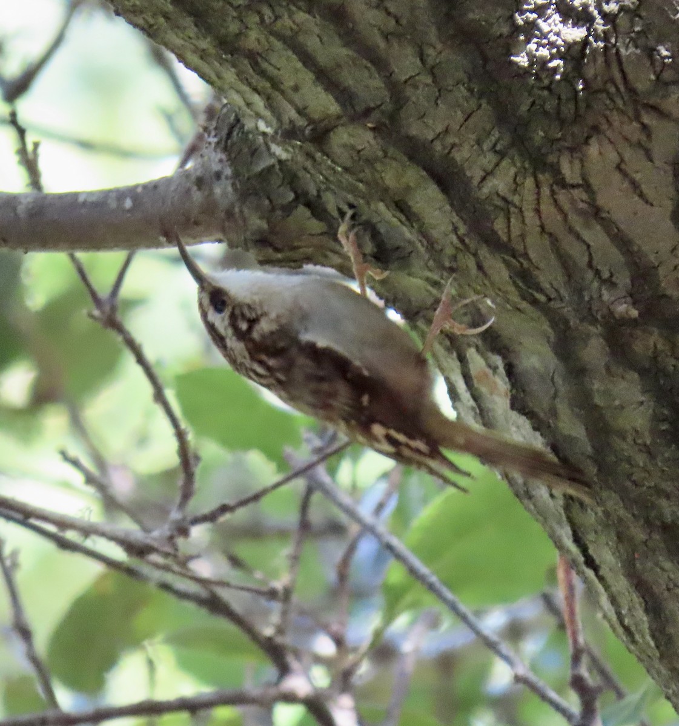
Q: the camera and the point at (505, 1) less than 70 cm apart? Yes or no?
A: yes
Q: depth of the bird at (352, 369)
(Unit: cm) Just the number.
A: 35.9
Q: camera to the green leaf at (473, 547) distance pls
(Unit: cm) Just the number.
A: 39.4
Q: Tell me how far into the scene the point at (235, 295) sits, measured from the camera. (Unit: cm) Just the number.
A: 38.0
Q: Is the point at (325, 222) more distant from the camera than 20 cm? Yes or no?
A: yes
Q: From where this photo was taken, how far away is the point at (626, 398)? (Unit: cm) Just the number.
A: 29.3
